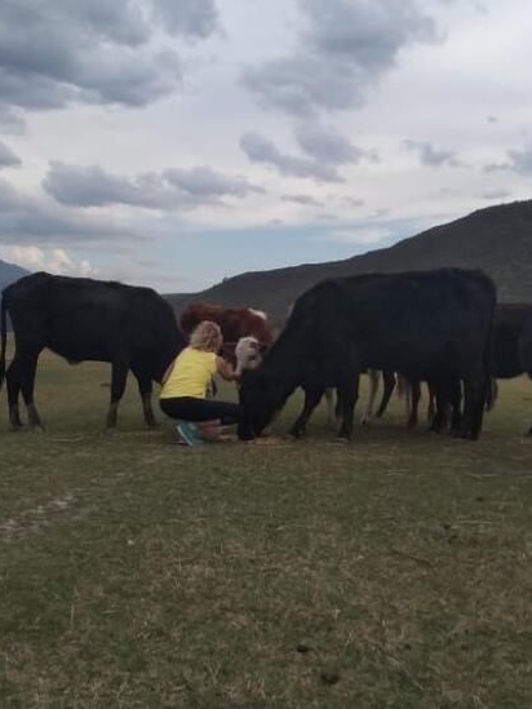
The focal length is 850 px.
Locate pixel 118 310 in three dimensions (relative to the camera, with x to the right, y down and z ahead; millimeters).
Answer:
(-2443, -726, 14066)

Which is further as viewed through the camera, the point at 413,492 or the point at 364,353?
the point at 364,353

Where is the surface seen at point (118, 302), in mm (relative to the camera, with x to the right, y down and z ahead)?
(-2460, -859, 14157)

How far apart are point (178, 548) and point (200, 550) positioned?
193 mm

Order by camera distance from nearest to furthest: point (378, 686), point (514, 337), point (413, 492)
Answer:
point (378, 686), point (413, 492), point (514, 337)

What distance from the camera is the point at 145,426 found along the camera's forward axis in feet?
47.5

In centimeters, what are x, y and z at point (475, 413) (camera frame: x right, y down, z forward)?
(329, 93, 1324)

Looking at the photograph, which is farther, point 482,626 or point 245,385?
point 245,385

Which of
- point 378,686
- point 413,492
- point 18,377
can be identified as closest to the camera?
point 378,686

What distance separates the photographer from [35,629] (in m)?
5.41

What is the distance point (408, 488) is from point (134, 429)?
630 centimetres

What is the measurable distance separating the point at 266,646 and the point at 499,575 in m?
2.08

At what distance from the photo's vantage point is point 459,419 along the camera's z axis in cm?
1414

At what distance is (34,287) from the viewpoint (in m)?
13.9

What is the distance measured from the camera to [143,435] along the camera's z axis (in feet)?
43.7

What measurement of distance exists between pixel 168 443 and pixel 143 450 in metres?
0.74

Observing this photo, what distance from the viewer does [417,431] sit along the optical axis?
1429 centimetres

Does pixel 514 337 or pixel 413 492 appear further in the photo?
pixel 514 337

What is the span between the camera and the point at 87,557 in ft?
21.9

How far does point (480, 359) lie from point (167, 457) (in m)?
5.25

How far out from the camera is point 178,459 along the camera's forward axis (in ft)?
35.7

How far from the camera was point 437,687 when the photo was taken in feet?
15.6

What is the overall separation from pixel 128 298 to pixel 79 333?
1.07 m
